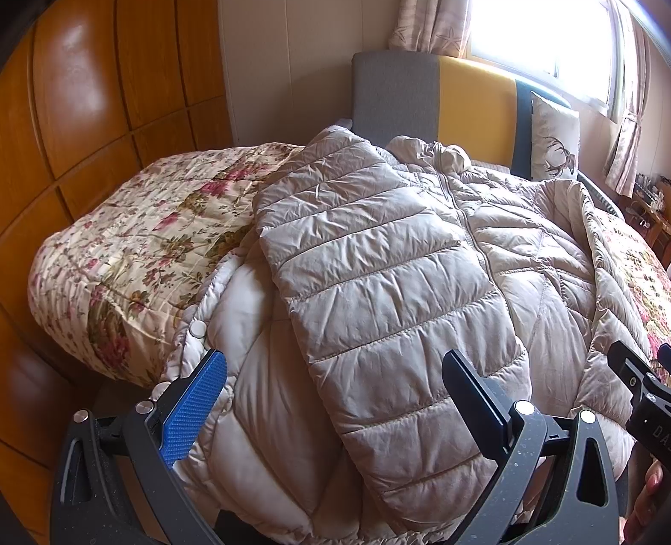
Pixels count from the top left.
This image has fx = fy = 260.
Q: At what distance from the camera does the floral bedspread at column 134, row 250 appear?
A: 12.8 inches
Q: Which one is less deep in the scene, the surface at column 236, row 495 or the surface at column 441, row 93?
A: the surface at column 236, row 495
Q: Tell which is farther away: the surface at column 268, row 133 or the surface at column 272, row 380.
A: the surface at column 268, row 133
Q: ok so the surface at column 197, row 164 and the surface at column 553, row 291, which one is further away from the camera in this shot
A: the surface at column 197, row 164
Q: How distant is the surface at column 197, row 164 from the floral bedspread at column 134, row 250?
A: 14.0 inches
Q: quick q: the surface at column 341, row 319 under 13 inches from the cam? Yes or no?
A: yes
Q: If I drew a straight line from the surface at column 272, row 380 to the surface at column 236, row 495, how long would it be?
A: 3.7 inches
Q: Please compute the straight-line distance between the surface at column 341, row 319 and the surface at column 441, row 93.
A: 46.6 inches
